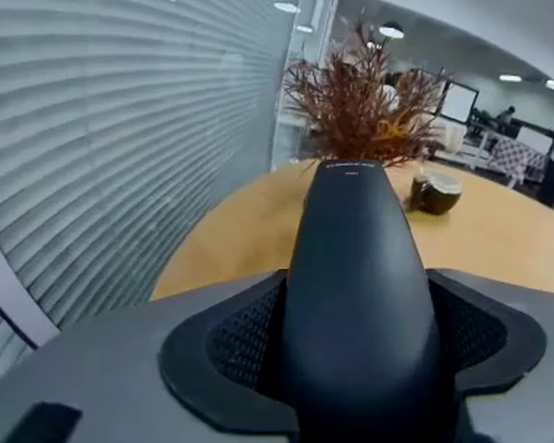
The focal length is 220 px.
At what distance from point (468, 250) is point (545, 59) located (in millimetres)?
4544

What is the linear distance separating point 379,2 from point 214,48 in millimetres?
3006

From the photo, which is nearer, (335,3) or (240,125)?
(240,125)

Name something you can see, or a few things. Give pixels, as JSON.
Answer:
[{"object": "telephone", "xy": [353, 274]}]

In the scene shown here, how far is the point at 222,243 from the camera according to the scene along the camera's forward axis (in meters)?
0.280

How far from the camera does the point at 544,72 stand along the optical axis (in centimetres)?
122.8

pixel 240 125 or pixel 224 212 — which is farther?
pixel 240 125

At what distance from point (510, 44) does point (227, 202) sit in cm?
417.7

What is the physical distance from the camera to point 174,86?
1.160ft

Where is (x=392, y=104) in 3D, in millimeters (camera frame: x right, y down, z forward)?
(122, -127, 195)

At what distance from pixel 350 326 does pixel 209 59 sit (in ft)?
1.729

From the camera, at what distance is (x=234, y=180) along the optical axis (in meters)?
0.826

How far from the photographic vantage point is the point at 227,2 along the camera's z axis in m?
0.345

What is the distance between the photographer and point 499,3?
3.324 ft

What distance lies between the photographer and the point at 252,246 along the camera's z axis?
0.280 metres

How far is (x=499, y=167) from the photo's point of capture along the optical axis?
1.879 meters

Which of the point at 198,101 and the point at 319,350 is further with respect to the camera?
the point at 198,101

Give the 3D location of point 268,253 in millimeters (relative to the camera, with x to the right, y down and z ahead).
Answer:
(-11, 37, 271)
